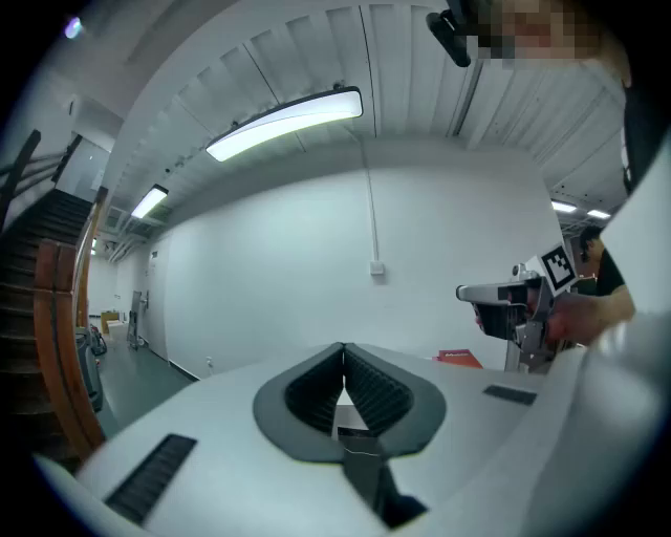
depth reading for pixel (334, 279):
45.1 inches.
pixel (342, 160) distance to camera:
50.9 inches.
depth of pixel (364, 408):
3.1 inches.
sensor-to-pixel (373, 269) distance:
41.4 inches.
nearer to lens (pixel (404, 315) / pixel (232, 356)):
Pixel (404, 315).
camera range to pixel (328, 255):
46.6 inches.
